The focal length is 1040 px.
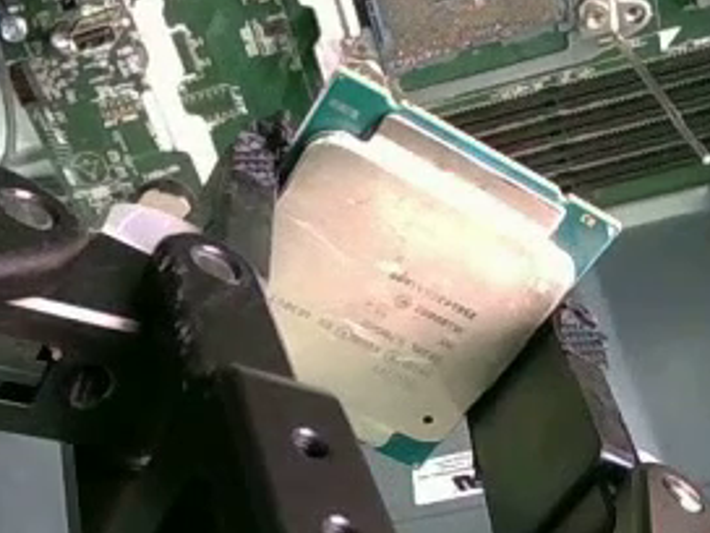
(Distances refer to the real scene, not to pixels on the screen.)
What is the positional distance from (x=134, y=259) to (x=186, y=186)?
0.231 metres

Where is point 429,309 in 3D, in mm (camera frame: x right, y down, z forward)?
(10, 6, 147)

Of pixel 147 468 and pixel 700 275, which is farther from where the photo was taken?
pixel 700 275

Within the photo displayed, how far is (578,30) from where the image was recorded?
316 millimetres

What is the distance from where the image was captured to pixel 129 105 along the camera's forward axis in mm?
331

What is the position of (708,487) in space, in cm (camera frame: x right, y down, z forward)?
(8.3, 5.2, 24.2)

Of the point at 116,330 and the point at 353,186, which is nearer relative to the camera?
the point at 116,330

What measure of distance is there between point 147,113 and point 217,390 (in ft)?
0.839

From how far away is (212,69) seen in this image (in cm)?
32.5

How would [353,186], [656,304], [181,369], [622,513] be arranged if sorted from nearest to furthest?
[181,369], [622,513], [353,186], [656,304]

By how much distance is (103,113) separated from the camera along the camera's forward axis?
33.3cm

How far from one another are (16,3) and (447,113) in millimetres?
136

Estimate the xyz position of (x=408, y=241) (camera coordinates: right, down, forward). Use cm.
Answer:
(0.7, -0.3, 14.2)

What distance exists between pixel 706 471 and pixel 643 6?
143mm

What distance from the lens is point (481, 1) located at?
311 millimetres

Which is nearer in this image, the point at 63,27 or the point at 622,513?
the point at 622,513

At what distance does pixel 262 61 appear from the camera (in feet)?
1.062

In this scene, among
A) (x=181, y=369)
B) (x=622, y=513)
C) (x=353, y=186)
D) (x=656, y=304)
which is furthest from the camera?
(x=656, y=304)

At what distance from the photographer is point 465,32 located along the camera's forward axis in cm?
31.6

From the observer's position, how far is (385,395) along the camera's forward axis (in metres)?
0.155

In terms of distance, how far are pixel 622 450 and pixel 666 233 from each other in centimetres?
22.3

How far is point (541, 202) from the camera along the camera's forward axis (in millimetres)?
147

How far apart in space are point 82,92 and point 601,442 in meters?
0.246
